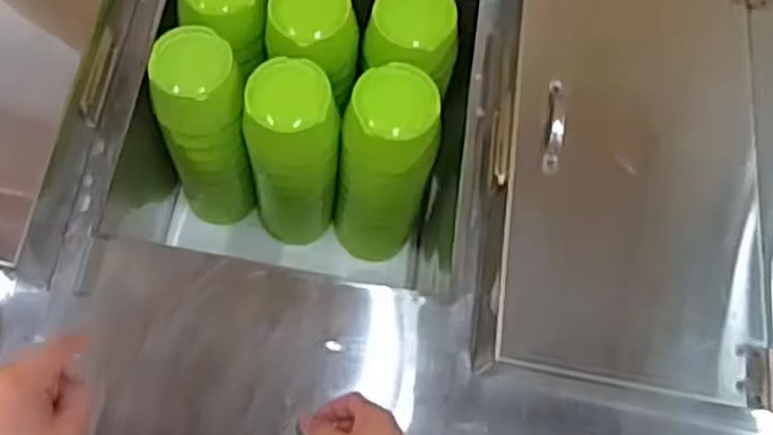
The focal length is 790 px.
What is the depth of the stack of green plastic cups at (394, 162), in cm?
97.4
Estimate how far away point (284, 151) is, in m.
0.929
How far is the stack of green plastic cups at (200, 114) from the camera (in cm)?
99.2
